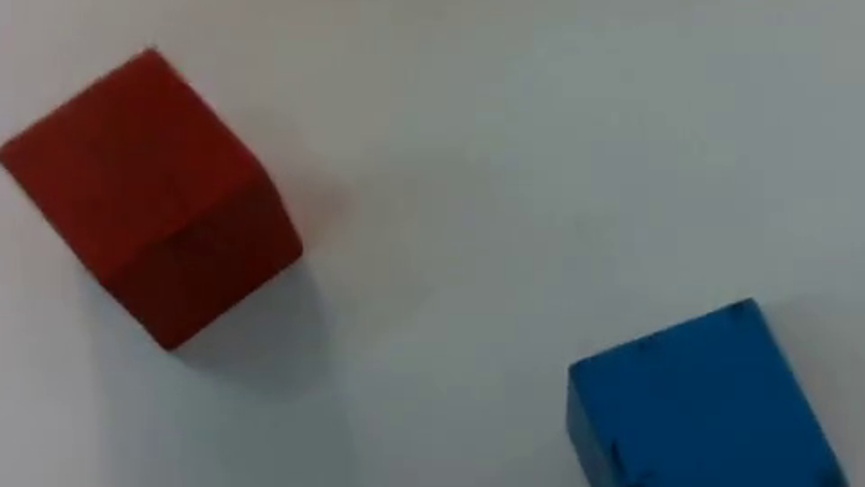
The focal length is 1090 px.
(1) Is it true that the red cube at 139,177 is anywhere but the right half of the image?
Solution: yes
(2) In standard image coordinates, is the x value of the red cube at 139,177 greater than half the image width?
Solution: no
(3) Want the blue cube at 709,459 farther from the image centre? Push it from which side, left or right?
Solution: left
